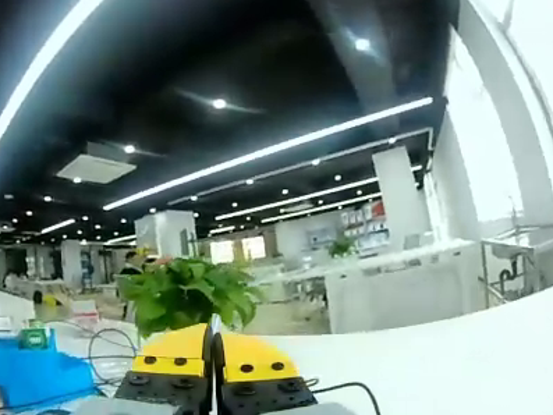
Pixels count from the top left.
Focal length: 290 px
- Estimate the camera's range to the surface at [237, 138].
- 397 cm.
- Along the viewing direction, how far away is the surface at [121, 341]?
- 92 cm.
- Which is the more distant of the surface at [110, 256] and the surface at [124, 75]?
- The surface at [110, 256].
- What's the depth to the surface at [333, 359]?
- 66 cm.
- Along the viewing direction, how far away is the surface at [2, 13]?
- 108 cm.
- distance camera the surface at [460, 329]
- 61 cm.
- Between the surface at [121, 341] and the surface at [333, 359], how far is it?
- 77 cm.
